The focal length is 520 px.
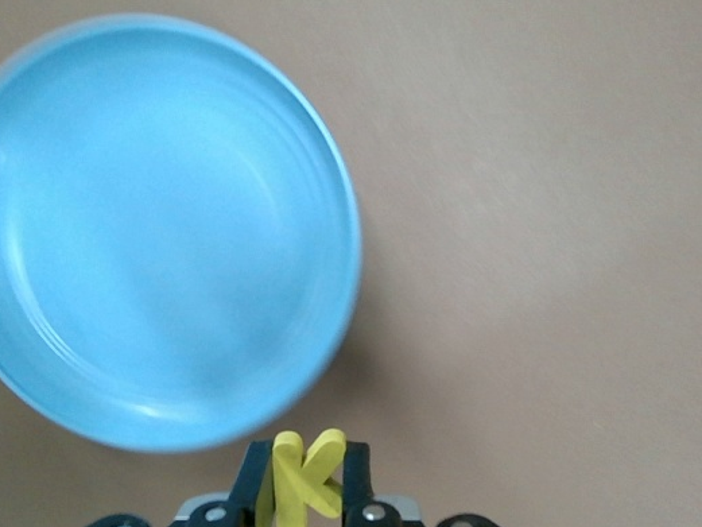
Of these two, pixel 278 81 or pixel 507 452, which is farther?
pixel 507 452

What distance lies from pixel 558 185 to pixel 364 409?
146mm

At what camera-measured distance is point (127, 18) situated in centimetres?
25.3

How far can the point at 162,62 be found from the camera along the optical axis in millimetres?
242

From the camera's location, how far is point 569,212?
25.3 centimetres

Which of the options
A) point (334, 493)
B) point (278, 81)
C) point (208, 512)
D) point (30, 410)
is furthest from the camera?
point (30, 410)

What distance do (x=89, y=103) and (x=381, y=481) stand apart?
0.239 m

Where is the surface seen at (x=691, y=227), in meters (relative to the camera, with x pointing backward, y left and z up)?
(-0.250, -0.162, 0.017)

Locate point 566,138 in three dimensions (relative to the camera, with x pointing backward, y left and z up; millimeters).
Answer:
(-249, -102, 59)

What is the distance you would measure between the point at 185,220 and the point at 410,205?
111mm

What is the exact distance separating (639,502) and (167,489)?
0.810 feet

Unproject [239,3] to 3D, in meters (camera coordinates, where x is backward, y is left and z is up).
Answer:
(-0.250, 0.054, 0.124)

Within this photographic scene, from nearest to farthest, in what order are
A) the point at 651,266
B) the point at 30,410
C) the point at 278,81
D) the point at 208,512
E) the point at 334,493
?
the point at 208,512
the point at 334,493
the point at 278,81
the point at 651,266
the point at 30,410

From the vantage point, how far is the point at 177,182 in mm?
254

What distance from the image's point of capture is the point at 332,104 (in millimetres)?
253

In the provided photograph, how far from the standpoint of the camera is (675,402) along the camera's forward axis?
0.849ft

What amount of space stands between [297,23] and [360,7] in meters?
0.031

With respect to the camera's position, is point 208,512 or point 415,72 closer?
point 208,512

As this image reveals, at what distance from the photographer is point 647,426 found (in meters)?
0.261

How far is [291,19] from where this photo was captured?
250mm

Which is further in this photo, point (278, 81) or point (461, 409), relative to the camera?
point (461, 409)

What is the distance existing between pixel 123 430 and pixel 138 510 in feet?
0.196

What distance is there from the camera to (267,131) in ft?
0.813
